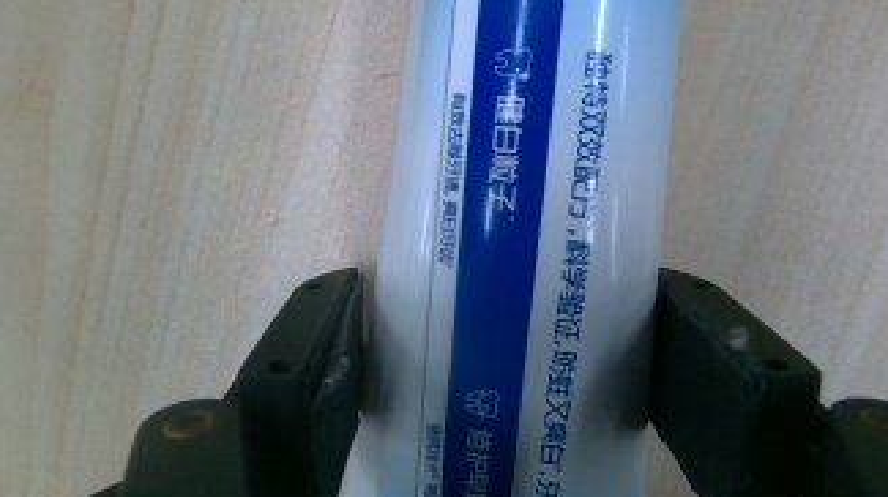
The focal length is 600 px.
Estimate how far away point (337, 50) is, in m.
0.108
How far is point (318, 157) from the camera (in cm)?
11.0
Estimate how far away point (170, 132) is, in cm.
11.1
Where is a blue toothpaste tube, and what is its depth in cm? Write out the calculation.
Position in the image: (498, 460)
Edge pixels: (380, 266), (653, 285)
Apparent span = √((653 − 380)² + (285 − 266)²) = 274 px
Actual span ≈ 3.7 cm
Distance = focal length × actual span ÷ apparent span = 600 × 3.7 ÷ 274 = 8.1 cm
